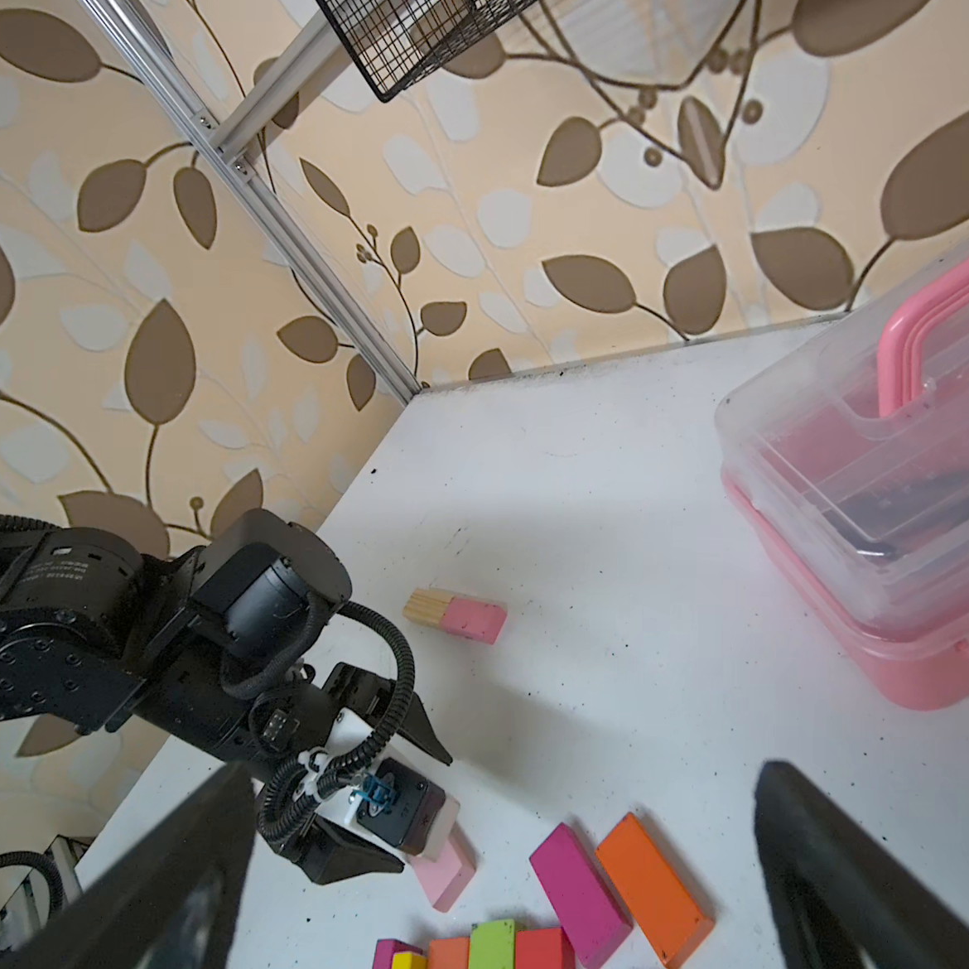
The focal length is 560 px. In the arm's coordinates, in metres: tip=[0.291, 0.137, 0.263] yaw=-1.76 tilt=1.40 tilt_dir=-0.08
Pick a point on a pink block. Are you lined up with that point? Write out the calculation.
Pink block: at (476, 619)
Spot straight below the gripper: below the image
Gap right in the image ~ -0.176 m
Gap up in the image ~ 0.279 m
Image right, in the arm's axes = (cos(yaw), sin(yaw)) = (cos(-1.76), sin(-1.76)) = (-0.188, -0.982)
Image up, in the arm's axes = (-sin(yaw), cos(yaw)) = (0.982, -0.188)
Move = gap right * image right + gap up * image up = -0.176 * (-0.188, -0.982) + 0.279 * (0.982, -0.188) = (0.307, 0.120) m
New position = tip + move = (0.291, 0.137) + (0.307, 0.120) = (0.598, 0.257) m
Length of the move = sqrt(0.307**2 + 0.120**2) = 0.330 m
Lined up (within 0.02 m)? 0.330 >= 0.02, so no
